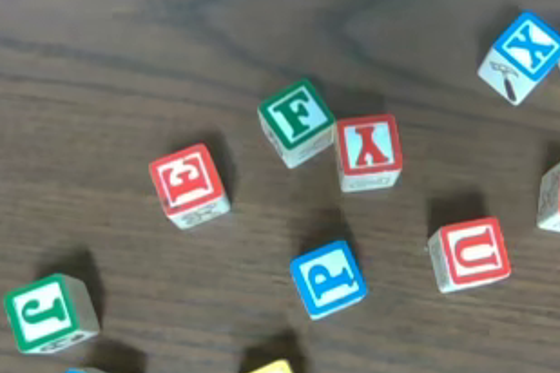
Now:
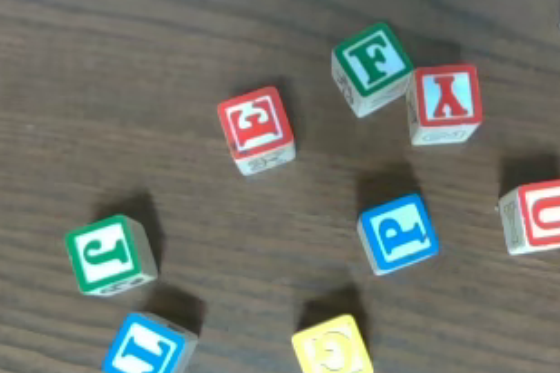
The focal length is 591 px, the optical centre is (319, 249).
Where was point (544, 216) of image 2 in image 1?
[467, 254]
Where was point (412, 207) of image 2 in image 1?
[339, 252]
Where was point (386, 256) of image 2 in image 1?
[317, 301]
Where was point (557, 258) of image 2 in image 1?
[487, 293]
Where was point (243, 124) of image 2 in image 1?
[175, 181]
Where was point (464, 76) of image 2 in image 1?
[384, 126]
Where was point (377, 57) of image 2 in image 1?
[300, 111]
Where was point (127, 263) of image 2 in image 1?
[65, 320]
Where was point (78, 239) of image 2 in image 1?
[17, 300]
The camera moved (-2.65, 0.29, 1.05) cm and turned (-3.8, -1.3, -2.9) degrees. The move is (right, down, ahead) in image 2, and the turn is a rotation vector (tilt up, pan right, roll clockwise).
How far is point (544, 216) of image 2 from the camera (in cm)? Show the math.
Match in image 1: (467, 254)
Lens distortion: small
Without the rotation = (467, 254) rotated by (3.8, 1.3, 2.9) degrees = (482, 223)
Parallax in x = 482 - 544 = -62 px
Pixels from centre = 482 - 319 = 163 px
Depth = (focal length * move right - pixels from centre * move ahead) / parallax = (591 * (-2.65) - 163 * 1.05) / (-62) = (-1566.15 - 171.15) / (-62) = -1737.3 / (-62) = 28.0 cm
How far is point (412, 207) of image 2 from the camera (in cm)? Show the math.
Match in image 1: (339, 252)
Lens distortion: small
Without the rotation = (339, 252) rotated by (3.8, 1.3, 2.9) degrees = (353, 214)
Parallax in x = 353 - 412 = -59 px
Pixels from centre = 353 - 319 = 34 px
Depth = (focal length * move right - pixels from centre * move ahead) / parallax = (591 * (-2.65) - 34 * 1.05) / (-59) = (-1566.15 - 35.7) / (-59) = -1601.85 / (-59) = 27.1 cm
